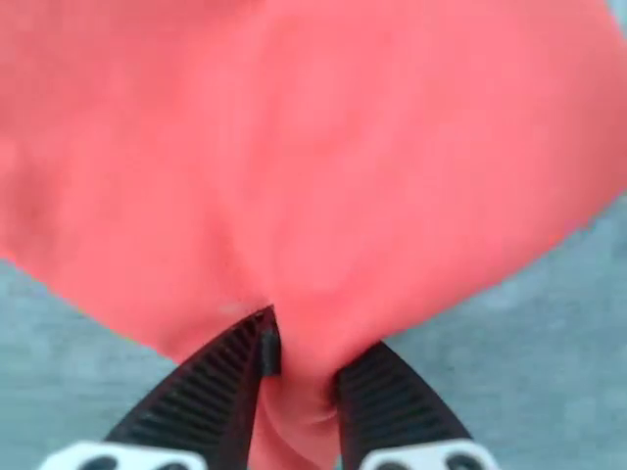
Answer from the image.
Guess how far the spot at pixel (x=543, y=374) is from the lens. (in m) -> That's 0.168 m.
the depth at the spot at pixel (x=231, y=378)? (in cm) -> Its depth is about 9.6 cm.
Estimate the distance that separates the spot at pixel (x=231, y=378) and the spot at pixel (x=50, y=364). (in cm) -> I get 12.3 cm.
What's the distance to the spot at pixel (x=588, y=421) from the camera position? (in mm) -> 178 mm from the camera.
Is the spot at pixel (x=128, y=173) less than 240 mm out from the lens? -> yes
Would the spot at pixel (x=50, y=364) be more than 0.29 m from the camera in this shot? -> no
